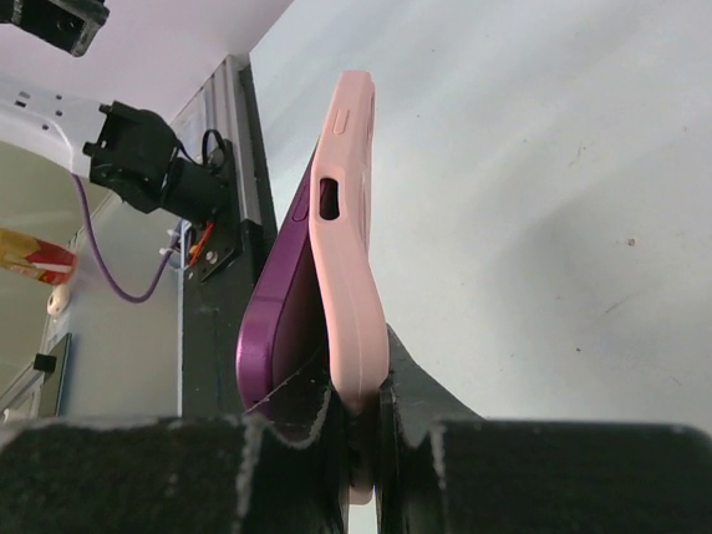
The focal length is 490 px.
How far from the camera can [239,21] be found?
2.420 ft

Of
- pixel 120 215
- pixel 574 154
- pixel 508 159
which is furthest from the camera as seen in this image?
pixel 120 215

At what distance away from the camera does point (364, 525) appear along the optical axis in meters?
0.299

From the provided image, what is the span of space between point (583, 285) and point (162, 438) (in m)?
0.262

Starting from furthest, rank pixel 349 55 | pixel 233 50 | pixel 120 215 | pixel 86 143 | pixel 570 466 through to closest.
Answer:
1. pixel 120 215
2. pixel 233 50
3. pixel 349 55
4. pixel 86 143
5. pixel 570 466

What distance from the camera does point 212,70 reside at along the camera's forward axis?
787 millimetres

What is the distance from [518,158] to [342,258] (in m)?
0.248

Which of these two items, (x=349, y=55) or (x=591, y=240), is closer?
(x=591, y=240)

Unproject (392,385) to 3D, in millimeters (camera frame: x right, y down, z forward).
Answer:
(7, 22, 92)

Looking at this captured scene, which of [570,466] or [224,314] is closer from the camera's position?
[570,466]

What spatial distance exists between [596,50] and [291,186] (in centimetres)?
29.9

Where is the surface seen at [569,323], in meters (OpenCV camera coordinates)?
(0.114, 0.030, 0.256)

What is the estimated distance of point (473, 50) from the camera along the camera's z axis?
38.8 cm

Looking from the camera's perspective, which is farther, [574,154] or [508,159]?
[508,159]

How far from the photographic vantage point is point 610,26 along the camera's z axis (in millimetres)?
307

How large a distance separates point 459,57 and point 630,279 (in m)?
0.240

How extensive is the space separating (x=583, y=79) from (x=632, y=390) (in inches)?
7.75

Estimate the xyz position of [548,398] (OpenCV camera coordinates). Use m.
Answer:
(0.100, 0.069, 0.249)

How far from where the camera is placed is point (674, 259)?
233 millimetres

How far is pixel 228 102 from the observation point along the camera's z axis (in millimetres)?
697

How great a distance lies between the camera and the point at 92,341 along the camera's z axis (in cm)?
71.5

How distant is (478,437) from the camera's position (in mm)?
33

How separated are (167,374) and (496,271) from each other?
38.7 cm
